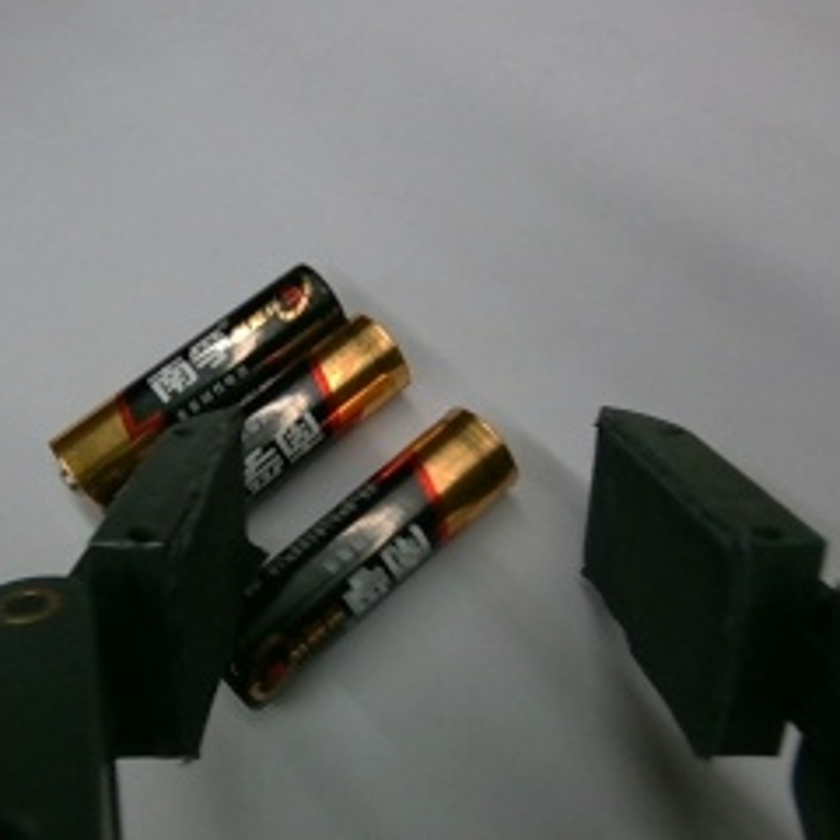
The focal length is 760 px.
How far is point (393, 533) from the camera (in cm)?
10.5
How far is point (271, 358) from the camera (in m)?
0.117
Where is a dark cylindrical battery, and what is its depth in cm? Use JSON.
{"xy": [348, 376], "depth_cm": 11.4}
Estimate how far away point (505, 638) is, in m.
0.103
